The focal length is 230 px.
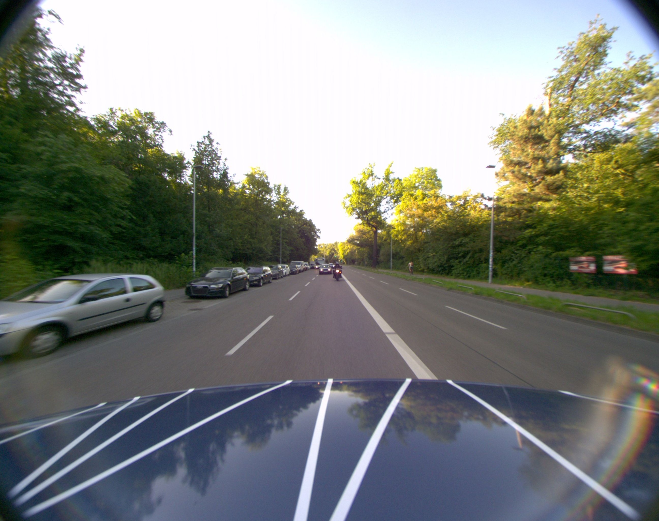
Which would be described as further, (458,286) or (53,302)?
(458,286)

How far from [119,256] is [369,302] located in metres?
13.1

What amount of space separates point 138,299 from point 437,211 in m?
32.1

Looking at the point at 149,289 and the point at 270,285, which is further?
the point at 270,285

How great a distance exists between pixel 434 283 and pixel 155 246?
19.0 metres

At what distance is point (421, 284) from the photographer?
1899 centimetres

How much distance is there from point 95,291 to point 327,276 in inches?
833

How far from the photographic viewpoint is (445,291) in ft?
48.6

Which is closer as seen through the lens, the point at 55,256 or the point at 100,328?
the point at 100,328

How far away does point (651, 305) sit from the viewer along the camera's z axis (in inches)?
345

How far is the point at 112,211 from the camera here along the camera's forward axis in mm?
11713

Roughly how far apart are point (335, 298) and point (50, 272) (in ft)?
37.8

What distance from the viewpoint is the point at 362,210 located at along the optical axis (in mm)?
44127

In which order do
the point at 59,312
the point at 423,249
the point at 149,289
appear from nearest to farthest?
the point at 59,312, the point at 149,289, the point at 423,249

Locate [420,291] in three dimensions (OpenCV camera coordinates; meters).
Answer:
(5.69, 1.78, 14.62)

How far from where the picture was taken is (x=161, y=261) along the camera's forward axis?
1523 cm

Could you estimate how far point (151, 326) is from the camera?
6.63 meters

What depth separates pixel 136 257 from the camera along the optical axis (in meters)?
13.5

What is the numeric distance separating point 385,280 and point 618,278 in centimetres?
1433

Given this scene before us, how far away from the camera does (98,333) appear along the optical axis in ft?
17.2

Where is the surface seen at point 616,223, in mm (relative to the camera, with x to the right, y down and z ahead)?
(13188, -1826, 10684)

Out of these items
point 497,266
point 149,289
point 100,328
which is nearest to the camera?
point 100,328

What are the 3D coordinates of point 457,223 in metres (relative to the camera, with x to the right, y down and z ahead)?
(11.36, -3.57, 20.77)
